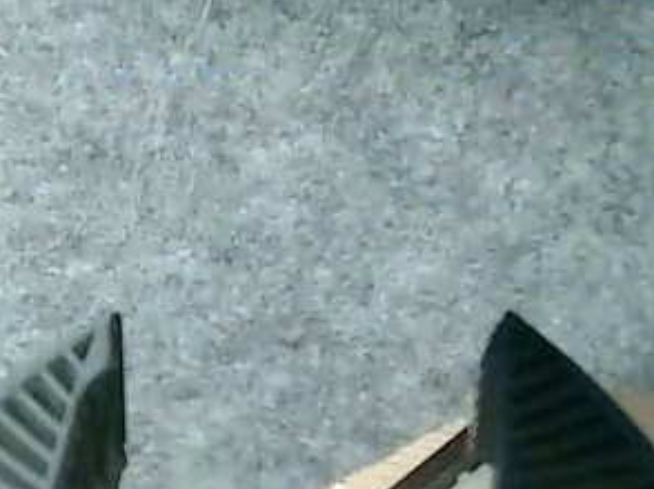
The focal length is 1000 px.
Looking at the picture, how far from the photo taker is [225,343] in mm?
209

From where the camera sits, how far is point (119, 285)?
0.197 m

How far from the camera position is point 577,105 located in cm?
19.6

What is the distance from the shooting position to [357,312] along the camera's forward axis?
211 millimetres

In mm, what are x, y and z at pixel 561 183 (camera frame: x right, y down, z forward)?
(46, -12, 204)

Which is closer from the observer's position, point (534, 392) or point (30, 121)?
point (534, 392)

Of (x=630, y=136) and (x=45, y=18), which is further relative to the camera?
(x=630, y=136)

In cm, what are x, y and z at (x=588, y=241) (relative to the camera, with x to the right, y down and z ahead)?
(5.2, -0.1, 21.2)

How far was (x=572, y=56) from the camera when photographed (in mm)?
190

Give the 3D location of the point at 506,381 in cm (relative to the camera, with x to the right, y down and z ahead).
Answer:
(1.9, 1.5, 11.5)

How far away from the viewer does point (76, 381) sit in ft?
0.366

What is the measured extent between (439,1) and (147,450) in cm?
11.4

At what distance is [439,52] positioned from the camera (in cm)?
18.5

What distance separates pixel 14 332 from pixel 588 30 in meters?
0.124

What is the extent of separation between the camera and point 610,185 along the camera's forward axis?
0.206m

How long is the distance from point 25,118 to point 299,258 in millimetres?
61

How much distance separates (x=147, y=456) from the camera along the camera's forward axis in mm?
221

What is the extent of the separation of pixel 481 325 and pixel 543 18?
0.066 metres

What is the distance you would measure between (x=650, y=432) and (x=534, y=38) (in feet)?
0.353

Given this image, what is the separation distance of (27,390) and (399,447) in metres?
0.134

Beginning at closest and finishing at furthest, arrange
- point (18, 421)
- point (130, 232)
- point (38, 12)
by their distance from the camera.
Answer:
point (18, 421) < point (38, 12) < point (130, 232)

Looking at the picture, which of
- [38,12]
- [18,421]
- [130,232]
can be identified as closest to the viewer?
[18,421]
